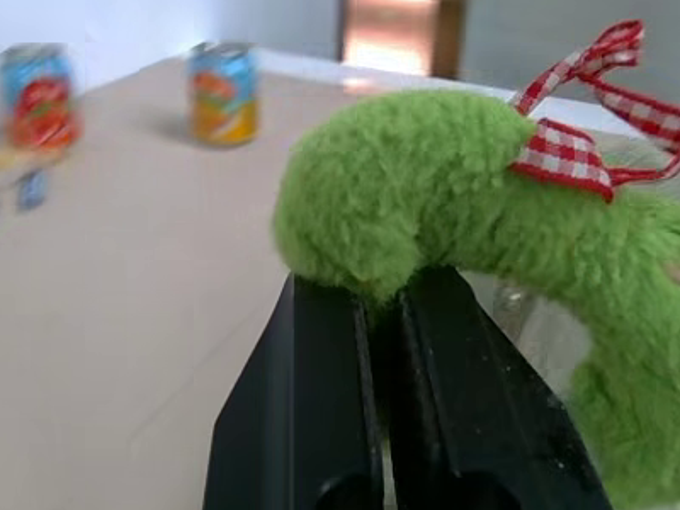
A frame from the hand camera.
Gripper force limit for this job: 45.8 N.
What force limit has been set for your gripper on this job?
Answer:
45.8 N
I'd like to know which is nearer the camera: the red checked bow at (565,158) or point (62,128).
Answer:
The red checked bow at (565,158)
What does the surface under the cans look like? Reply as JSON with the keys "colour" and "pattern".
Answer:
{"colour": "pale beige-grey", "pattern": "plain"}
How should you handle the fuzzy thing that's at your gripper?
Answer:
Hold it with a gentle but steady grip, since it looks soft and could squash, and keep the ribbon from snagging.
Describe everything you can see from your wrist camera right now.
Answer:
A fuzzy green plush item with a red and white checked ribbon is at the tips of my black gripper jaws. Behind it is a pale surface with two colourful cans, both blurry, and a small blue item near the left one. Further back there are pale walls and a brighter, brownish patch.
